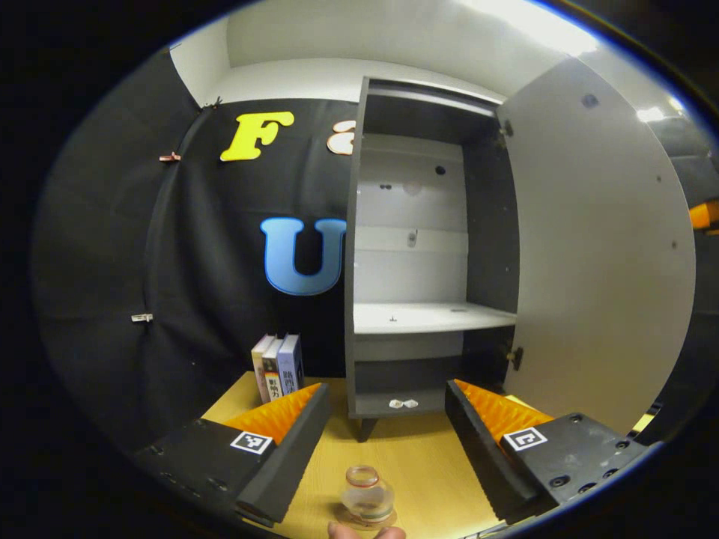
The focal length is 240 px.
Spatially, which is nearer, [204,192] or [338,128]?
[204,192]

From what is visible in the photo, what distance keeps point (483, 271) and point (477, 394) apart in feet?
1.847

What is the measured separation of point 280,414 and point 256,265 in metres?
0.791

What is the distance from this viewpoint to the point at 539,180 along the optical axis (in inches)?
13.68

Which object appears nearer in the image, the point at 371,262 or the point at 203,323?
the point at 371,262

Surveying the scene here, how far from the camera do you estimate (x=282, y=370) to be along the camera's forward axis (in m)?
0.443

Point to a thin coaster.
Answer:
[389, 517]

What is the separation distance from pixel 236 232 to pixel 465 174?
84.8 centimetres

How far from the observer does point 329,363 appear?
842 millimetres

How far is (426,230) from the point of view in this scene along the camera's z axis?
0.696 m

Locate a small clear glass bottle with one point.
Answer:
(366, 492)

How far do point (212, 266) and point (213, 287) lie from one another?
8.4 centimetres

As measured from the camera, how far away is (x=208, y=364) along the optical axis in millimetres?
773

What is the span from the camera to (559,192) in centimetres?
29.8

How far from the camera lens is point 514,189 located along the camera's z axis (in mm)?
439

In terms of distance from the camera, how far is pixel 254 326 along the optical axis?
0.807 m

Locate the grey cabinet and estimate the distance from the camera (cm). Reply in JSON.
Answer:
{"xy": [431, 318], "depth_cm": 45.8}

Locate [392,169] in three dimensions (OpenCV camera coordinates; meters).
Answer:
(0.096, -0.358, 0.689)

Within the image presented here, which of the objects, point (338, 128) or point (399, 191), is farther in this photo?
point (338, 128)

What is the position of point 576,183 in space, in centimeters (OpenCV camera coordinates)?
(36.1, -17.2, 25.4)

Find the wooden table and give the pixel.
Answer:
(423, 457)
